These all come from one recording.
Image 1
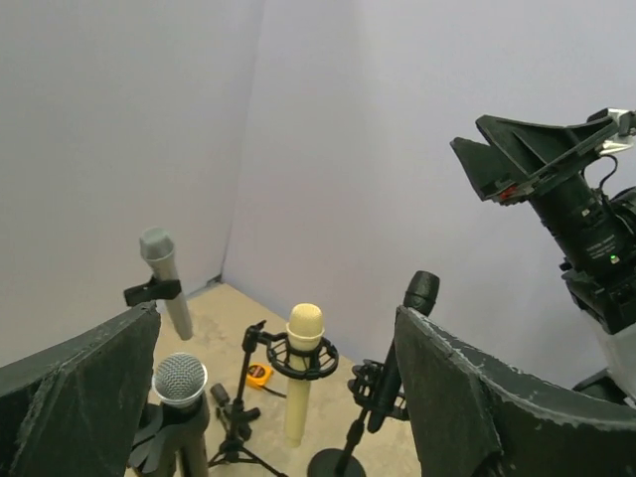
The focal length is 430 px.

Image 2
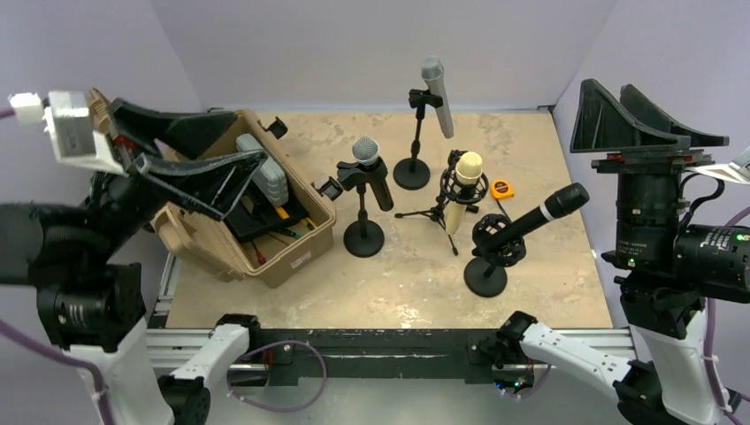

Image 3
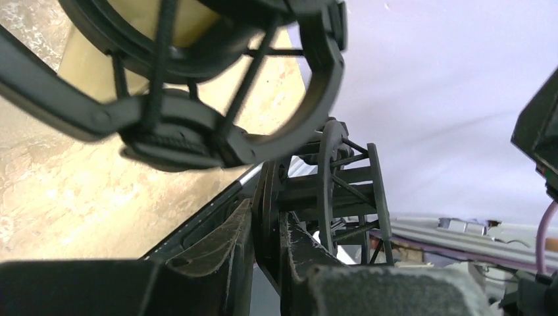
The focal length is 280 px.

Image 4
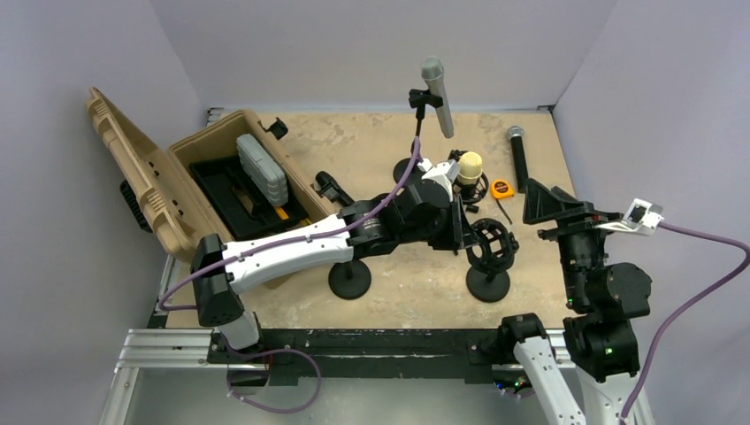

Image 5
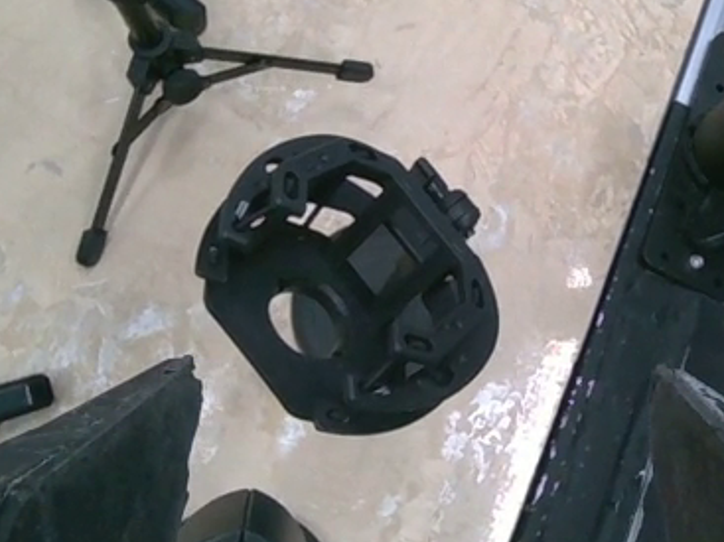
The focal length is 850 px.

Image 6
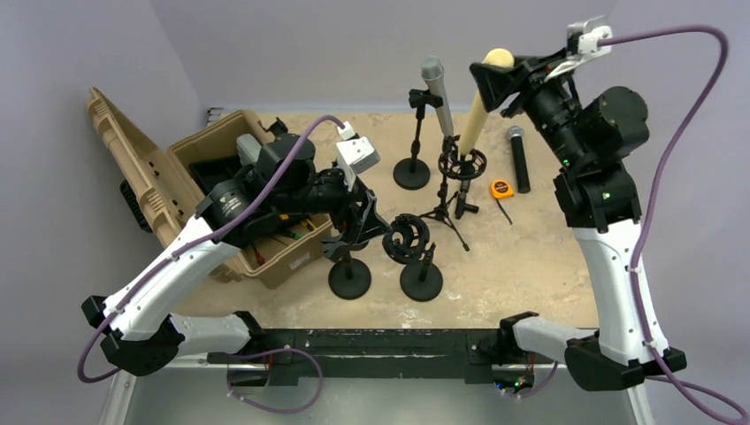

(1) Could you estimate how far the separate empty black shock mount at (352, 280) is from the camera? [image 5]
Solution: 32.1 cm
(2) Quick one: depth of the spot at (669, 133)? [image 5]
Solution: 57.1 cm
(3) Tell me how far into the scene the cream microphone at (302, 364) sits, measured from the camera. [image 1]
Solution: 57.1 cm
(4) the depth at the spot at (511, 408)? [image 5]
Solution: 50.8 cm
